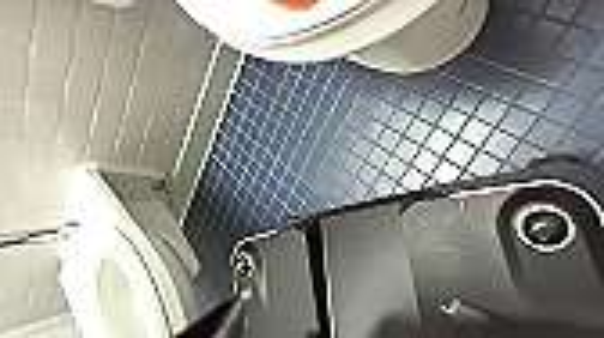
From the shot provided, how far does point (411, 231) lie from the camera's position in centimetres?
47.9

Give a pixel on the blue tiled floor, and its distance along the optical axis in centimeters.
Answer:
[361, 134], 80.2 centimeters

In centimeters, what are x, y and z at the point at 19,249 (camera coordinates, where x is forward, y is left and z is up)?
(91.0, 80.0, -22.9)

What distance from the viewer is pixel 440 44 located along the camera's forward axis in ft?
1.932

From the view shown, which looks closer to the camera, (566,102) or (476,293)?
(476,293)

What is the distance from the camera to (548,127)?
570 millimetres

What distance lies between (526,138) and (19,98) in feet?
3.631

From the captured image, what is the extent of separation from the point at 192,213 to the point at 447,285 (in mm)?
1051

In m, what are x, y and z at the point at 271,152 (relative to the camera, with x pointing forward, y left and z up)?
(0.999, 0.070, 0.060)

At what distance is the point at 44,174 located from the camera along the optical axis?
33.84 inches

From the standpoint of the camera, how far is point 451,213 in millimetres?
438

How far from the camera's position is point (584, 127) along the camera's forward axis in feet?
1.769

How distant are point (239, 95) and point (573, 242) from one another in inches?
37.61

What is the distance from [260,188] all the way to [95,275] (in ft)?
1.693

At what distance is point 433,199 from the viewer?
0.461 m

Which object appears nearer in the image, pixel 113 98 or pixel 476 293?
pixel 476 293

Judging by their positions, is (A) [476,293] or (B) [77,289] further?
(B) [77,289]

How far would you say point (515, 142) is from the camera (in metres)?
0.600
